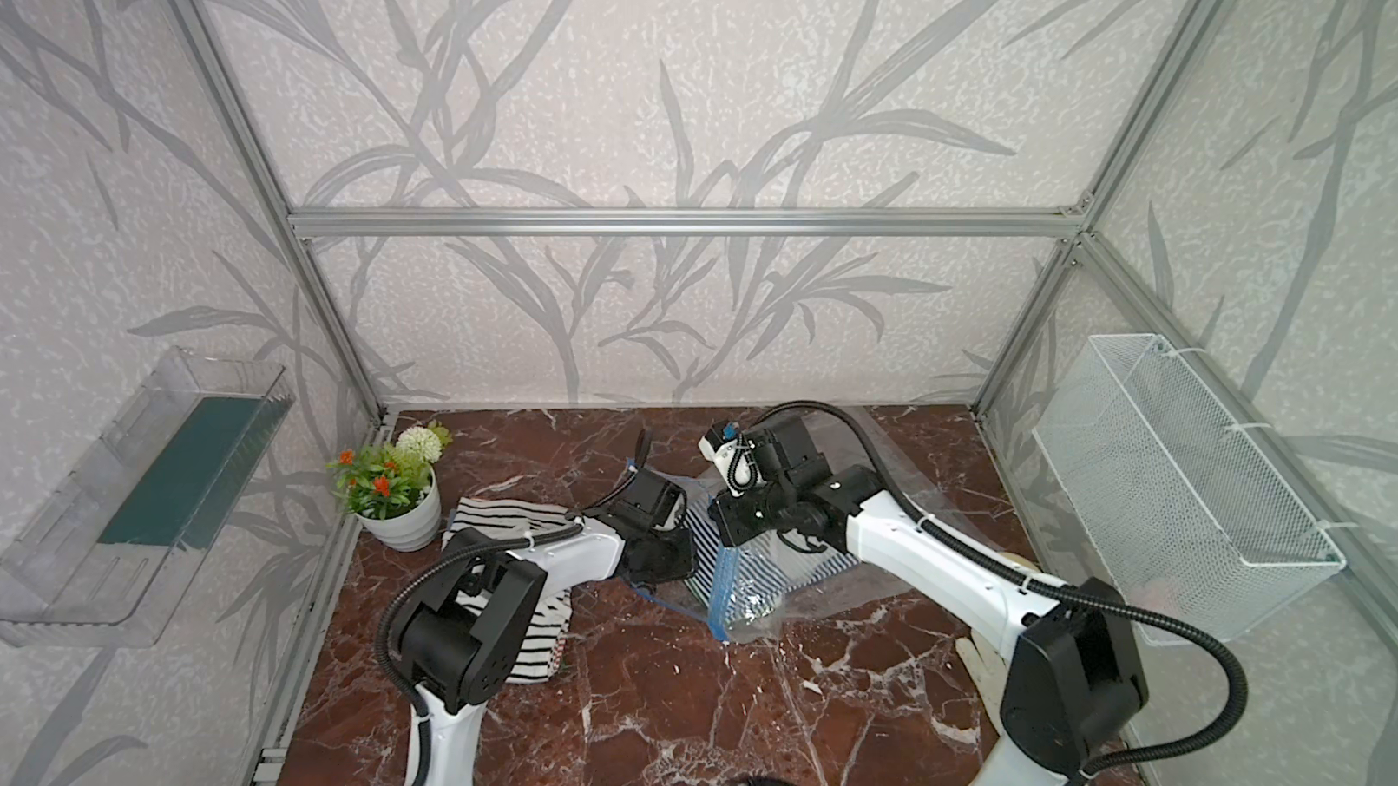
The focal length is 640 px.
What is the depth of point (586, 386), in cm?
124.5
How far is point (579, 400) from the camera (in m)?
1.267
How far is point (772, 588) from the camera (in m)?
0.964
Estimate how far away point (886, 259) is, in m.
1.041
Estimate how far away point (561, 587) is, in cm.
63.2
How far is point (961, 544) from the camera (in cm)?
53.1
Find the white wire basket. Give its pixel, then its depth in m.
(1188, 517), 0.656 m
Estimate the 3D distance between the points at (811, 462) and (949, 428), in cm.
66.5
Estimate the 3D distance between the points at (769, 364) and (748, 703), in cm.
61.9
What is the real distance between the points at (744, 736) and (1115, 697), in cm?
47.0
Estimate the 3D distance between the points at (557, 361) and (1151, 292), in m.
0.916
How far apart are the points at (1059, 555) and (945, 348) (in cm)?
40.9
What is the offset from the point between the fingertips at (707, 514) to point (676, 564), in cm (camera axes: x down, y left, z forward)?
7.1, 4.2, 1.6
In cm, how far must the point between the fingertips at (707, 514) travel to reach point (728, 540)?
11.1
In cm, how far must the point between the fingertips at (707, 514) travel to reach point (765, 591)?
17.9
